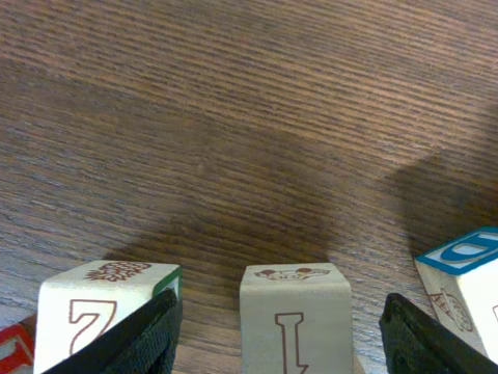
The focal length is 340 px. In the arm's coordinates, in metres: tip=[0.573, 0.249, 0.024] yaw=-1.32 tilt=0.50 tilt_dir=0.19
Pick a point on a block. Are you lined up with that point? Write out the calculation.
Block: at (297, 338)
Spot straight below the gripper: (278, 309)
Error right in the picture ≈ 0.005 m
Error up in the picture ≈ -0.006 m
Picture right, in the arm's axes = (cos(yaw), sin(yaw)) = (cos(-1.32), sin(-1.32)) = (0.248, -0.969)
Picture up, in the arm's axes = (-sin(yaw), cos(yaw)) = (0.969, 0.248)
Move = error right * picture right + error up * picture up = 0.005 * (0.248, -0.969) + (-0.006) * (0.969, 0.248) = (-0.005, -0.006) m
Goal = tip + move = (0.573, 0.249) + (-0.005, -0.006) = (0.568, 0.243) m
Length of the move = sqrt((-0.005)^2 + (-0.006)^2) = 0.008 m
Lined up (within 0.02 m)? 0.008 < 0.02, so yes
